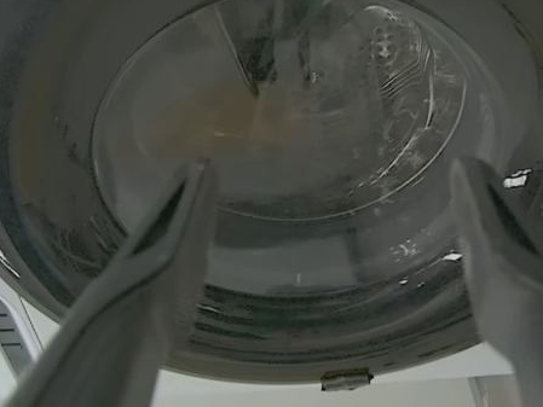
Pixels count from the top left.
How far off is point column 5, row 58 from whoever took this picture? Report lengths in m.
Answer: about 0.346 m
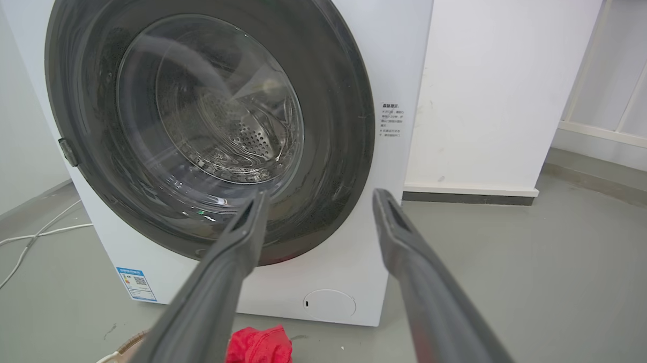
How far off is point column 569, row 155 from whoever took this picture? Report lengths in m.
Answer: about 1.248 m
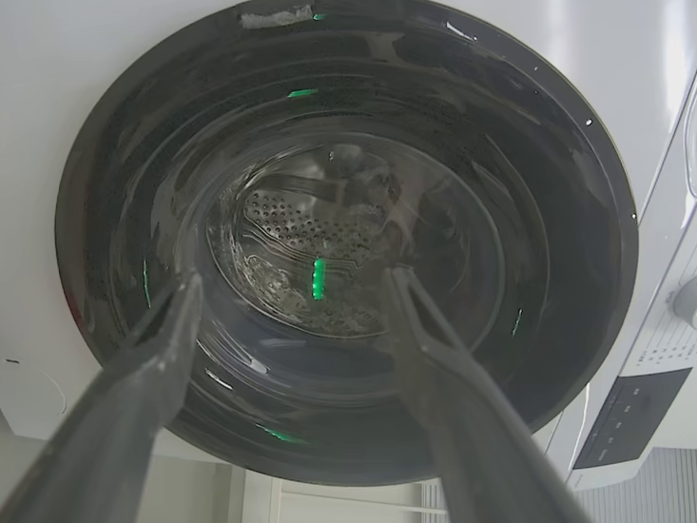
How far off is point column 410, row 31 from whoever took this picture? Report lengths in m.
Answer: about 0.318 m
